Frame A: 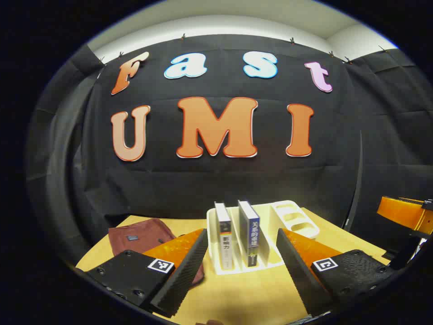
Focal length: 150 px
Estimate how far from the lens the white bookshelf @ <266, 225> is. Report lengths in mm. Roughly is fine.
554 mm
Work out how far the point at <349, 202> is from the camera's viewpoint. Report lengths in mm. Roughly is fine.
681 mm
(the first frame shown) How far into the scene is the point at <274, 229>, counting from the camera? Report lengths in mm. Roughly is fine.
489 mm
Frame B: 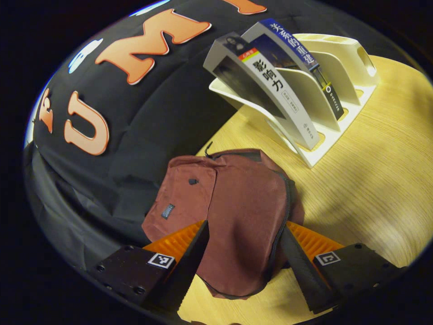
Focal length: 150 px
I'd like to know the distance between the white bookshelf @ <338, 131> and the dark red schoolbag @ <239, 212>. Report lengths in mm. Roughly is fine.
227 mm
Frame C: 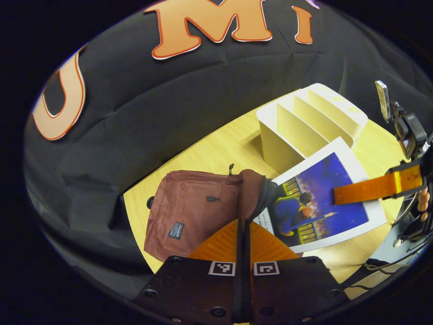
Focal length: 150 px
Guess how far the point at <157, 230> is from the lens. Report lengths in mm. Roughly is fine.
300 mm
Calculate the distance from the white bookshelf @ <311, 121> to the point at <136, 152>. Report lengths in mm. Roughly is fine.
572 mm
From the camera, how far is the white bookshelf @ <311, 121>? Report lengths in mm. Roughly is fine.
363 mm
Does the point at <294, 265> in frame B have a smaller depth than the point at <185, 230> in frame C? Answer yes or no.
Yes
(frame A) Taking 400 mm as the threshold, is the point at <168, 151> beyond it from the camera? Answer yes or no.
Yes
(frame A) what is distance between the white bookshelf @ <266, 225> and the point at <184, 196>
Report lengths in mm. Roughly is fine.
432 mm
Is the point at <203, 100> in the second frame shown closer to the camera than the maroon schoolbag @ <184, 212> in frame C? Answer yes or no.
No
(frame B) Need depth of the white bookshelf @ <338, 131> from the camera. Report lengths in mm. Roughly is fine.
172 mm
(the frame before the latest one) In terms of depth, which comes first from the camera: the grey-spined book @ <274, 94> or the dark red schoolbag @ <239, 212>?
The grey-spined book
